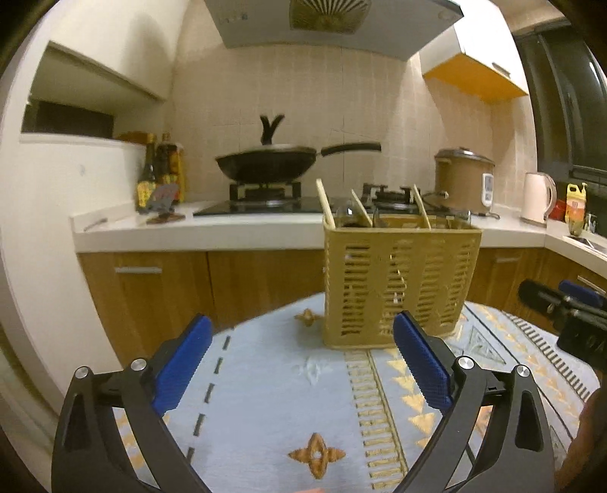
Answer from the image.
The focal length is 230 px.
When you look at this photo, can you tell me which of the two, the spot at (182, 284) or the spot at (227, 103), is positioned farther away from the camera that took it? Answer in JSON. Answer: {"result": "spot at (227, 103)"}
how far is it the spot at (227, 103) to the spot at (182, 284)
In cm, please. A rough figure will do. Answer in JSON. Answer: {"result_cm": 82}
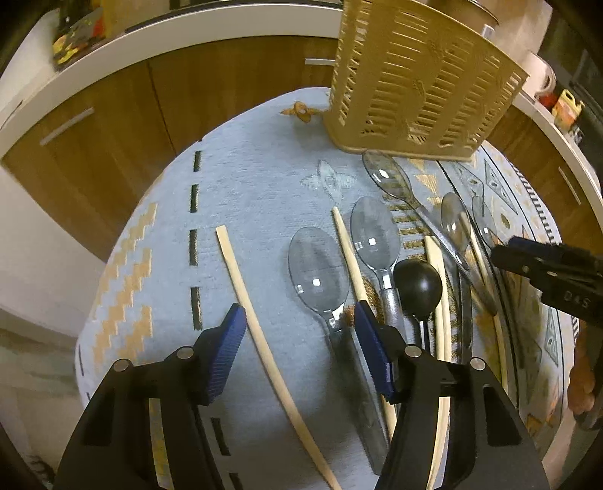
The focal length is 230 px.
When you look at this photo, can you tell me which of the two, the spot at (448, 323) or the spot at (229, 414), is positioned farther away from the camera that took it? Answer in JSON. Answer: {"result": "spot at (448, 323)"}
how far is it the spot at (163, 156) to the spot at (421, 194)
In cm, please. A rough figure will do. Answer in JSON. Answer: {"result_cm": 41}
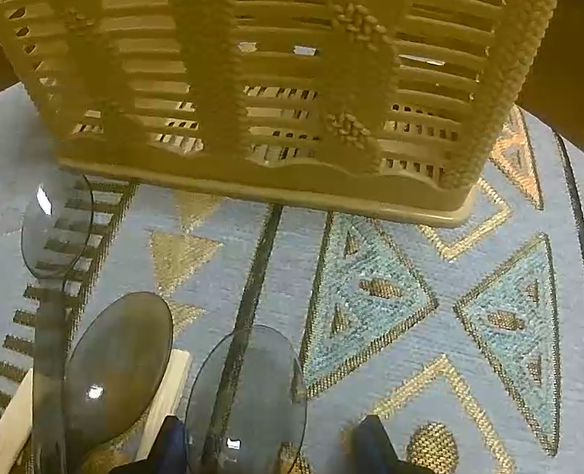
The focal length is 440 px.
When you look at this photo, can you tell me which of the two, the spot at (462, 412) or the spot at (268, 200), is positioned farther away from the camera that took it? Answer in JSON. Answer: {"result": "spot at (268, 200)"}
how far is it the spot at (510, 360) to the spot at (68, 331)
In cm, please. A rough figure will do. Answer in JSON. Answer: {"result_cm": 15}
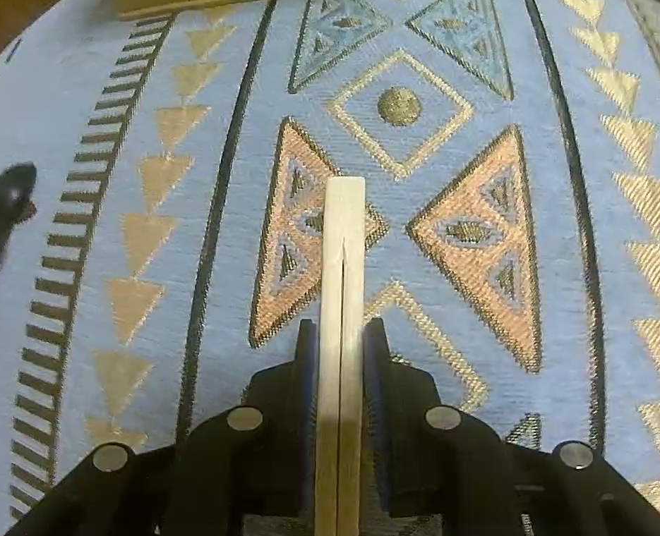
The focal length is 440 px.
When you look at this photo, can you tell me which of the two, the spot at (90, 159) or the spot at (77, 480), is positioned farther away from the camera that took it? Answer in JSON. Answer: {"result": "spot at (90, 159)"}
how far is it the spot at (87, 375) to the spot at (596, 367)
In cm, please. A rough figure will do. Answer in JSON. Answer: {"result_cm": 18}
